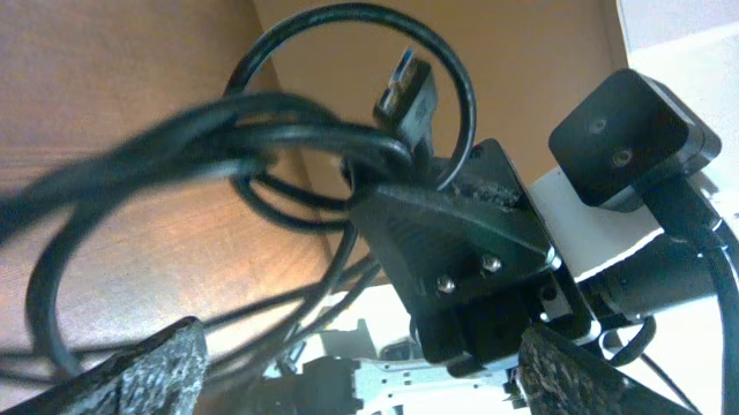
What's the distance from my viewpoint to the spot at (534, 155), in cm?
88.9 cm
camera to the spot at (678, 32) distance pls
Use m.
1.736 m
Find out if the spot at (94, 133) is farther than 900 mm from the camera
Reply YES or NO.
NO
